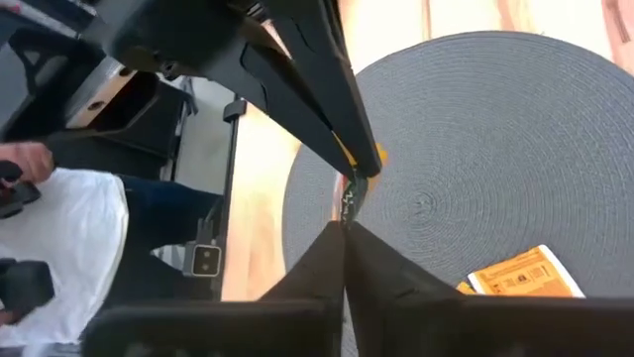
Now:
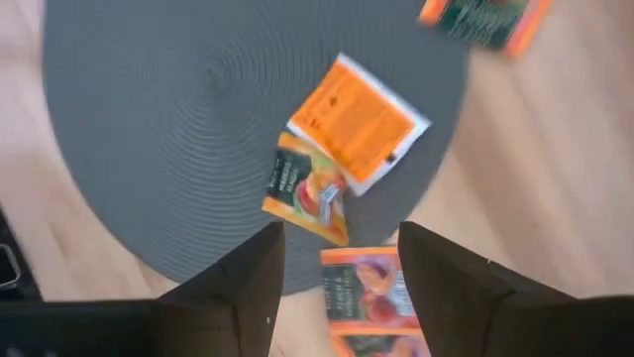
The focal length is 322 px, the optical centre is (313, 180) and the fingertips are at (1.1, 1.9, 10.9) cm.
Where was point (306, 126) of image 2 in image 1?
[486, 285]
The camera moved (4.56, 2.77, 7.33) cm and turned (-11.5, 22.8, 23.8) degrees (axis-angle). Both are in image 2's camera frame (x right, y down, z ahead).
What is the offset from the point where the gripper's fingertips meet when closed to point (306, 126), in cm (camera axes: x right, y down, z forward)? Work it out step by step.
In image 1: (486, 285)
Lens distortion: small
Corrected for the turn = (486, 285) rotated by (11.5, -22.8, -23.8) degrees = (355, 167)
Disparity in x = 355 - 306 = 49 px
Pixels from centre = 355 - 313 = 42 px
Depth = (focal length * move right - pixels from centre * move ahead) / disparity = (322 * 4.56 - 42 * 7.33) / 49 = (1468.32 - 307.86) / 49 = 1160.46 / 49 = 23.7 cm
Right of the camera = (x - centre x) * depth / focal length = (306 - 313) * 23.7 / 322 = -0.5 cm
Down from the camera = (y - centre y) * depth / focal length = (126 - 180) * 23.7 / 322 = -4.0 cm
Offset = (right, down, depth) - fingertips = (-0.5, -4.0, 23.7) - (1.1, 1.9, 10.9) = (-1.6, -5.9, 12.8) cm
Between the fingers? no
